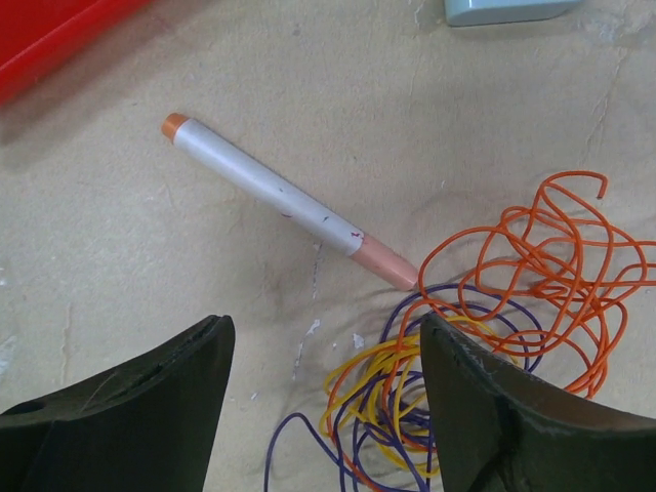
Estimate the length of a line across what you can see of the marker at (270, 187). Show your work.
Actual size ≈ 12.4 cm
Edges: (165, 120), (416, 281)
Apparent size = √((416 − 165)² + (281 − 120)²) = 298 px
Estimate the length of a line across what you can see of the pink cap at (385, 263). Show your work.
Actual size ≈ 3.1 cm
Edges: (361, 247), (416, 284)
Apparent size = √((416 − 361)² + (284 − 247)²) = 66 px
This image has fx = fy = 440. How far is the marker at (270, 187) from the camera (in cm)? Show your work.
Depth = focal length × actual size / apparent size = 440 × 12.4 / 298 = 18.3 cm
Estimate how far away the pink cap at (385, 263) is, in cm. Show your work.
Depth = focal length × actual size / apparent size = 440 × 3.1 / 66 = 20.7 cm
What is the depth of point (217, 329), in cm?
12.8
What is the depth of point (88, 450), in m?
0.065
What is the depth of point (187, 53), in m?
0.177
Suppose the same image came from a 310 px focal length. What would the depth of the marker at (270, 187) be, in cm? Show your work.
Depth = focal length × actual size / apparent size = 310 × 12.4 / 298 = 12.9 cm
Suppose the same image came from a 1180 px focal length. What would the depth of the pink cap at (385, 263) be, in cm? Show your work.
Depth = focal length × actual size / apparent size = 1180 × 3.1 / 66 = 55.4 cm
